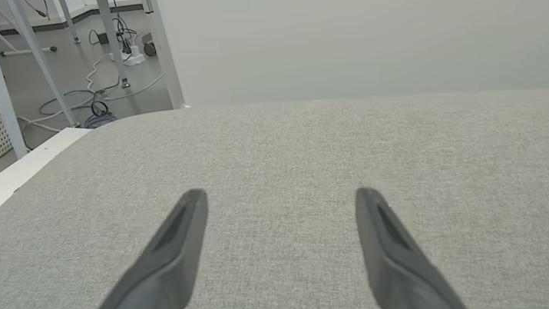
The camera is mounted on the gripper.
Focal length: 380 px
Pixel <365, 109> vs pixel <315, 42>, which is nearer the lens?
It's pixel <365, 109>.
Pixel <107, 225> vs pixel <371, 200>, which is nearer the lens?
It's pixel <371, 200>.
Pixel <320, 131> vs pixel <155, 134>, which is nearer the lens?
It's pixel <320, 131>.
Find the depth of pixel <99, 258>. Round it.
26 cm from the camera.
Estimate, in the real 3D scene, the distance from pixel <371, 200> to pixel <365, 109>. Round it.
31 cm or so.
